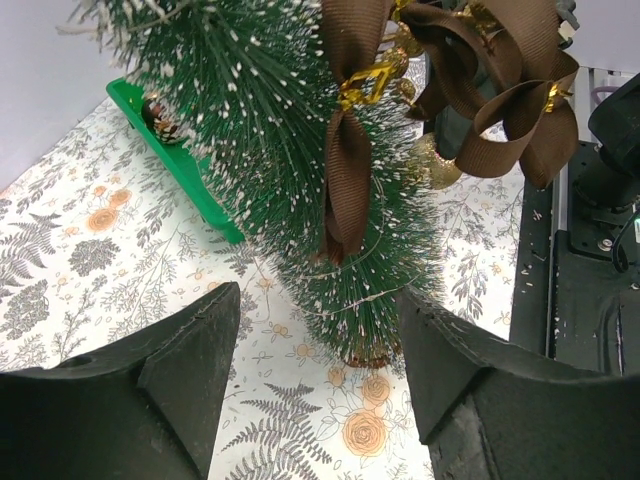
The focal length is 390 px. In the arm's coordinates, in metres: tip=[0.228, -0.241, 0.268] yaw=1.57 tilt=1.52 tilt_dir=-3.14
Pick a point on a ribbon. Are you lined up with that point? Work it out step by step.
Ribbon: at (348, 149)
Where the gripper would land if it went straight down: (337, 437)
Error right in the picture ≈ 0.014 m
Error up in the picture ≈ 0.027 m
Picture right, in the arm's axes = (cos(yaw), sin(yaw)) = (cos(1.57), sin(1.57)) = (0.001, 1.000)
Picture up, in the arm's axes = (-sin(yaw), cos(yaw)) = (-1.000, 0.001)
Move = error right * picture right + error up * picture up = 0.014 * (0.001, 1.000) + 0.027 * (-1.000, 0.001) = (-0.027, 0.014) m
Goal = tip + move = (0.228, -0.241) + (-0.027, 0.014) = (0.201, -0.227) m
Distance to move = sqrt((-0.027)^2 + 0.014^2) = 0.030 m
Lined up (within 0.02 m)? 0.030 >= 0.02, so no
